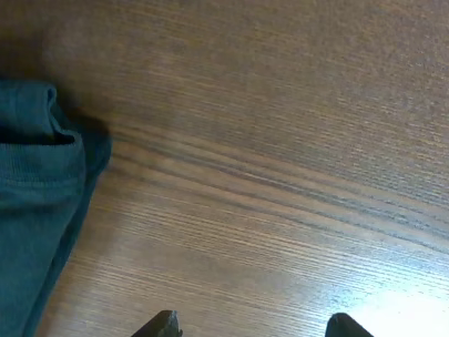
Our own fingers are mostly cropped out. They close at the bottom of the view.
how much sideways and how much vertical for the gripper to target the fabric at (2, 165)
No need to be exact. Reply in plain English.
6 inches to the left and 0 inches up in the gripper frame.
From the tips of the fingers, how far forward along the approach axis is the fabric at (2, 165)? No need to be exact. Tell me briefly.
It's 5 inches.
